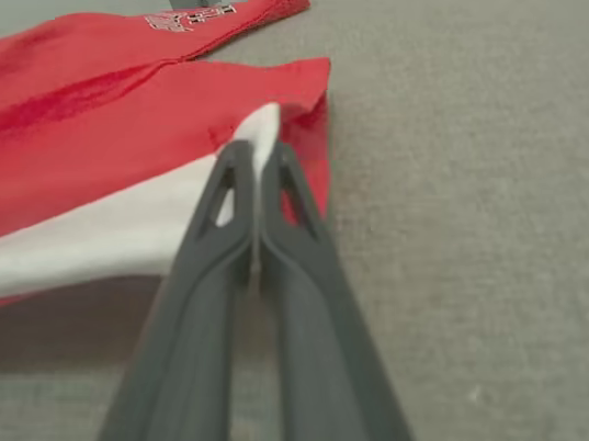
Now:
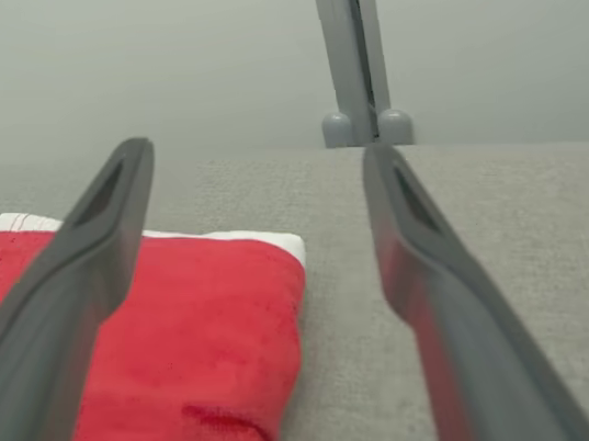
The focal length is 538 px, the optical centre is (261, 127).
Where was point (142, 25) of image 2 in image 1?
out of view
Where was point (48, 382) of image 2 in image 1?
on the gripper
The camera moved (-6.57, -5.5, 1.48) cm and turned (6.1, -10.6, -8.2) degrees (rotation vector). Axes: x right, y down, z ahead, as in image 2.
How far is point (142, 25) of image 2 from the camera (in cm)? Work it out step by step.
In image 1: out of view, so can't triangulate
Depth ≈ 69.2 cm
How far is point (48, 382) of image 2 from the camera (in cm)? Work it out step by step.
In image 1: it moves with the camera, so can't triangulate
Depth ≈ 6.2 cm
